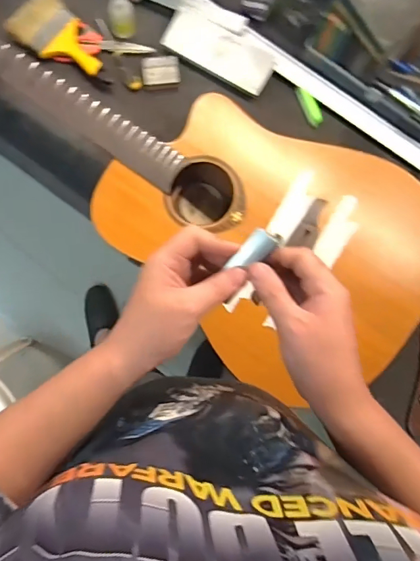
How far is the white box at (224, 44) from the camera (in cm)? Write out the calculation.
Edge pixels: (172, 17), (272, 73)
Physical span: about 20.6 cm
Span in the image = sqrt((272 - 172)^2 + (73 - 17)^2) = 115 px
Focal length: about 420 px
Distance from the camera = focal length * physical span / span in the image = 420 * 20.6 / 115 = 75.2 cm
